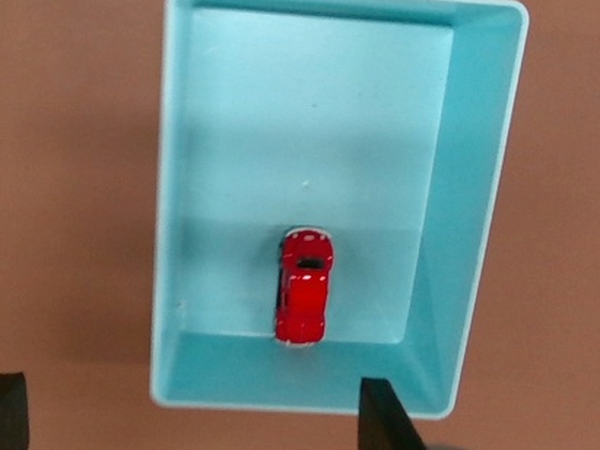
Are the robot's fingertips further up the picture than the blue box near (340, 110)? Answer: No.
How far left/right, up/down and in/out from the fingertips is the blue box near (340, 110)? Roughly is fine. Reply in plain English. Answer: The end effector reaches the blue box with its fingertips after moving 104 mm right, 87 mm up and 331 mm forward.
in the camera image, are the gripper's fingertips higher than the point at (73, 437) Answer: Yes.
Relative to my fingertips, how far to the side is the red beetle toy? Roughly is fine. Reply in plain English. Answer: Lining my fingers up with the red beetle toy takes a sideways move of 68 mm right.
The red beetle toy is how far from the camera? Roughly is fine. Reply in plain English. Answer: Relative to the camera, the red beetle toy sits at a depth of 465 mm.
